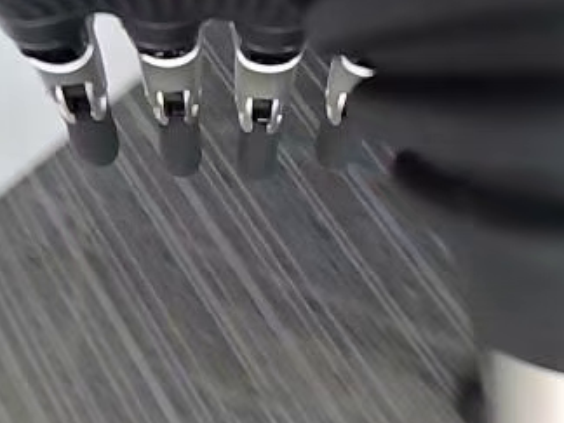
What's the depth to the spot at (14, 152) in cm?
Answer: Roughly 65.2 cm from the viewpoint.
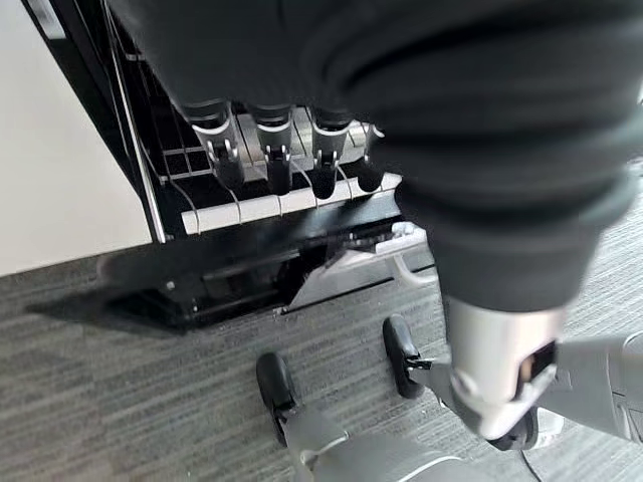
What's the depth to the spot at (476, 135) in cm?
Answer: Roughly 5.9 cm from the viewpoint.
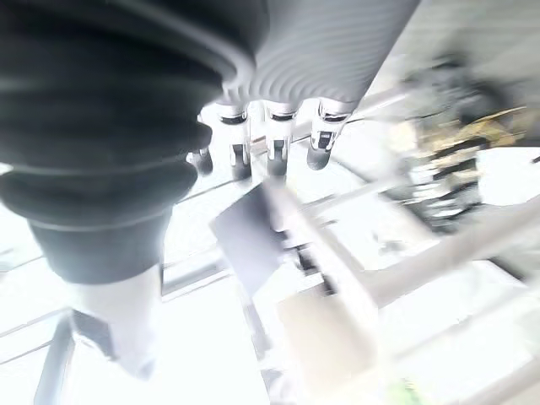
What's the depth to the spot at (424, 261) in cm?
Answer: Roughly 45.3 cm from the viewpoint.
